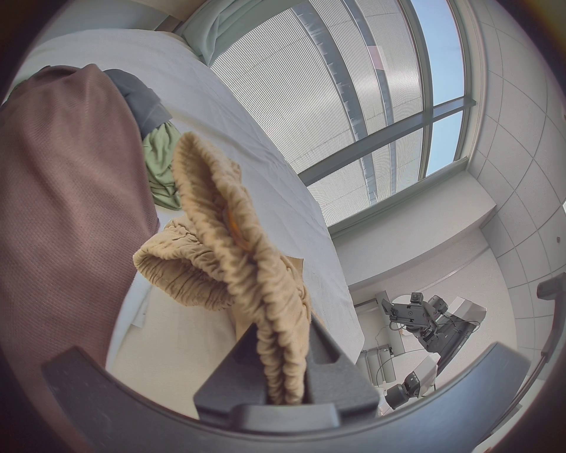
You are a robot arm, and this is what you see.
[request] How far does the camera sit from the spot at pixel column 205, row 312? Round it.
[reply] around 17cm
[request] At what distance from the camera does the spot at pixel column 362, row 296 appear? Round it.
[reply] around 226cm
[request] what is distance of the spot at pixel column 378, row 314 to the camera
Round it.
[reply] around 201cm
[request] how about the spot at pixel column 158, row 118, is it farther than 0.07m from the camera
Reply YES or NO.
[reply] YES
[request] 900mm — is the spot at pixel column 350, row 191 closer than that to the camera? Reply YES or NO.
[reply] NO
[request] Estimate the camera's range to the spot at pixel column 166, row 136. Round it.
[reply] around 17cm
